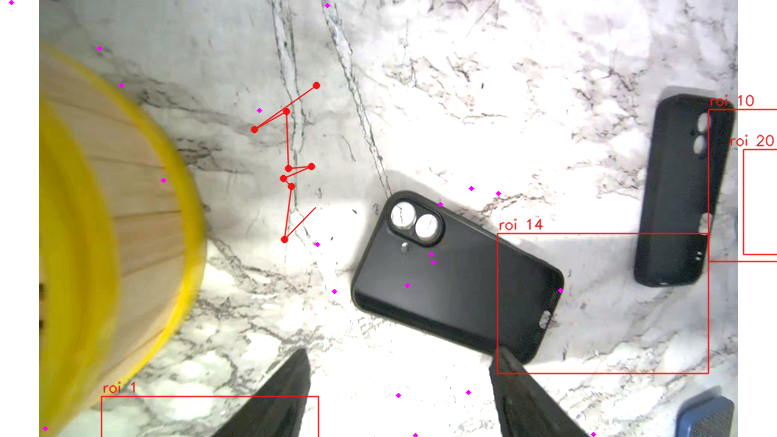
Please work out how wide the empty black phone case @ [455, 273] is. about 77mm
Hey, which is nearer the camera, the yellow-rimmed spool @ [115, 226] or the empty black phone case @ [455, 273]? the yellow-rimmed spool
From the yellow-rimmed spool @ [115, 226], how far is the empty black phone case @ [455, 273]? about 160mm
